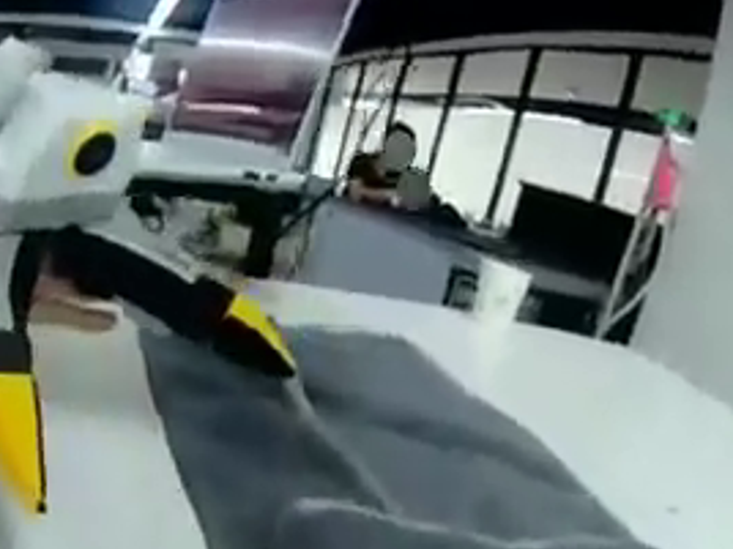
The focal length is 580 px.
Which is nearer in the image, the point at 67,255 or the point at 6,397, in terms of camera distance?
the point at 6,397

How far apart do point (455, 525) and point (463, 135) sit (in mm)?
5067

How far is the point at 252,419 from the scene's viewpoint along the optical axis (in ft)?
0.98

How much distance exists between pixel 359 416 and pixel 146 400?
0.13m

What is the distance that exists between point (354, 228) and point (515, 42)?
277.9 centimetres

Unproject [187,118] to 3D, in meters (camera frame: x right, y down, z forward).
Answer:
(-0.232, -0.221, 0.742)

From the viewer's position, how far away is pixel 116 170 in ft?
0.83

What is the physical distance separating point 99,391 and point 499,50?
5.06 meters

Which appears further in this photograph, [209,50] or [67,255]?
[209,50]

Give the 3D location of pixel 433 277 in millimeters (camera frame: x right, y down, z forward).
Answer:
(266, 7, 2320)

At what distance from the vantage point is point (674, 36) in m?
3.22

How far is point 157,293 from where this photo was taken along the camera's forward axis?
286 mm

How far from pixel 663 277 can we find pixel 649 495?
2.53 m

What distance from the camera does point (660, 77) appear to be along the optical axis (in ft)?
11.15

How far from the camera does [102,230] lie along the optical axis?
0.28m

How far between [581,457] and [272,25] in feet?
1.83

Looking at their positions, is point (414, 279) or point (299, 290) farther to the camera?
point (414, 279)

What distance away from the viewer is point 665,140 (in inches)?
99.54

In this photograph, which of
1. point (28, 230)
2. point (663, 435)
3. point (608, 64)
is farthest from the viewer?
point (608, 64)

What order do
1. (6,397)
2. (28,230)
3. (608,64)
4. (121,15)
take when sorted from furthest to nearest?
(121,15) > (608,64) > (28,230) > (6,397)

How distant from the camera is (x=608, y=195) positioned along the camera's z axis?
12.149 feet

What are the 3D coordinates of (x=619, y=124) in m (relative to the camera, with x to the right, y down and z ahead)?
(1.709, -1.133, 3.672)

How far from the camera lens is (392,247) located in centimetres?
248.1
